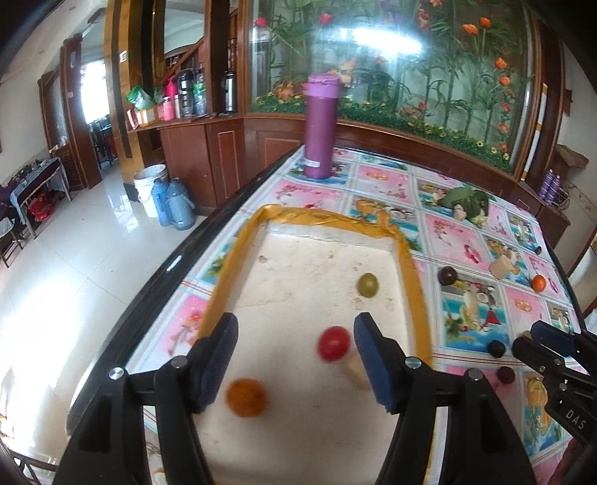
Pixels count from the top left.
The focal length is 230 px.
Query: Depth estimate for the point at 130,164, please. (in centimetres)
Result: 155.3 cm
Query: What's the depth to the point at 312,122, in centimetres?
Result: 37.9 cm
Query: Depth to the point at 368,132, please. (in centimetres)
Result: 106.5 cm
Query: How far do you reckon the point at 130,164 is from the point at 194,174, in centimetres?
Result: 86.4 cm
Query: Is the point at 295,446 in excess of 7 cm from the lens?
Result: Yep
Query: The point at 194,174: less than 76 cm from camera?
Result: Nope
